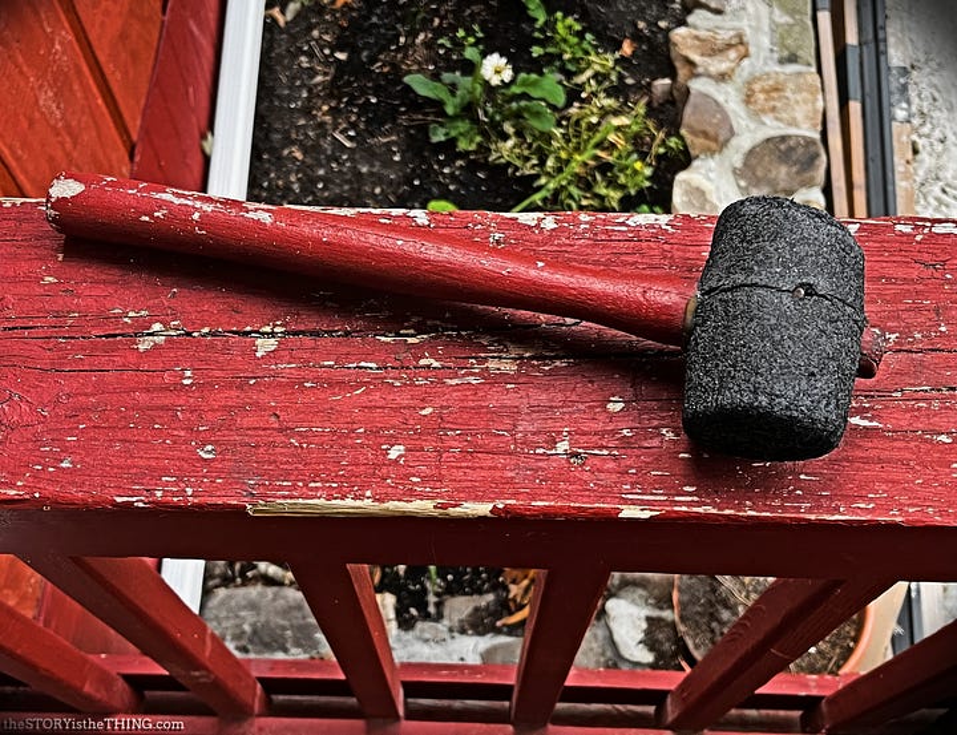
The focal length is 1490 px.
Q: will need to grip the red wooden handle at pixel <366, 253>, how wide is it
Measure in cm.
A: 2.9 cm
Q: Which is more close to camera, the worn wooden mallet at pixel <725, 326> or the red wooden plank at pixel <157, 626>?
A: the worn wooden mallet
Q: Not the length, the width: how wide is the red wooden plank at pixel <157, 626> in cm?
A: 3.6 cm
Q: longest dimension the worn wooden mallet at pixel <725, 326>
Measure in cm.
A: 33.9 cm
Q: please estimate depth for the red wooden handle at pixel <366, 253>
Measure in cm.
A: 62.3 cm
